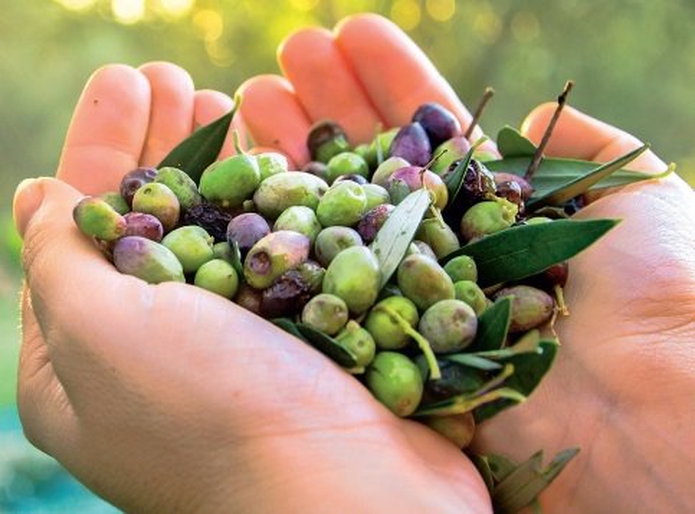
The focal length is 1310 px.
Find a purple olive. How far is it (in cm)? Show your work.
Location: (436, 123)
Edge pixels: (419, 107), (453, 136)
Apparent size = √((453 - 419)² + (136 - 107)²) = 45 px
Actual size ≈ 1.7 cm
Distance from the camera = focal length · actual size / apparent size = 1310 · 1.7 / 45 = 49.5 cm
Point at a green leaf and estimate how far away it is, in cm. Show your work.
Location: (530, 248)
Edge pixels: (442, 264), (618, 222)
Apparent size = √((618 - 442)² + (264 - 222)²) = 181 px
Actual size ≈ 5.5 cm
Distance from the camera = focal length · actual size / apparent size = 1310 · 5.5 / 181 = 39.8 cm
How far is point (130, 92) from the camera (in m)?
0.497
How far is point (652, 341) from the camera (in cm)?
41.4
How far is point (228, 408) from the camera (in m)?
0.358
